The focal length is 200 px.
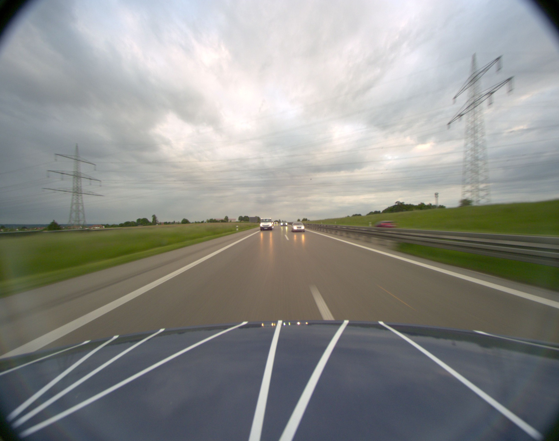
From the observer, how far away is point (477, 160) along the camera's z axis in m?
55.0

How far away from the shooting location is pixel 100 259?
9.34 m

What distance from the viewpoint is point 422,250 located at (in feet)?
28.5

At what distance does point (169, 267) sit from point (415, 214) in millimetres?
50423

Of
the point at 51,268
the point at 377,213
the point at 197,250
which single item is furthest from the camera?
the point at 377,213

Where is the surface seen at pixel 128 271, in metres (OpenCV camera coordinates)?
(-5.50, 1.77, 7.10)

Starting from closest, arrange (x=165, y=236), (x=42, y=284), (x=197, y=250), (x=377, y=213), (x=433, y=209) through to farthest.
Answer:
(x=42, y=284) → (x=197, y=250) → (x=165, y=236) → (x=433, y=209) → (x=377, y=213)

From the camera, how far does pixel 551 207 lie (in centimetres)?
2237

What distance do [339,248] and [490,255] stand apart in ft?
20.1

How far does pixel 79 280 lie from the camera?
6123 mm

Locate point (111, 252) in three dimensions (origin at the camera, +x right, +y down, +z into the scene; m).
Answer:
(-8.32, 1.44, 9.64)

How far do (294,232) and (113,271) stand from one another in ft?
64.1

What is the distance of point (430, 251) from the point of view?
8554mm

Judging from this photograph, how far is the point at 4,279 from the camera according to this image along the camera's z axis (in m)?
5.97

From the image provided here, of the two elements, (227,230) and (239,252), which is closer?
(239,252)

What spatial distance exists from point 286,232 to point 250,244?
11.3m

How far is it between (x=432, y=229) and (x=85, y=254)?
34.7m

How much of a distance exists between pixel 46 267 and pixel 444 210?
5292cm

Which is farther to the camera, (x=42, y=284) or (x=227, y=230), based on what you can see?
(x=227, y=230)

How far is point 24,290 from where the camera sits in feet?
16.8

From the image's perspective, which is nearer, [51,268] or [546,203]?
[51,268]

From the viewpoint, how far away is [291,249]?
1118cm

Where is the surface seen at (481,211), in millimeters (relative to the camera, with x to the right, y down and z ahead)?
(30238, -1694, 29553)
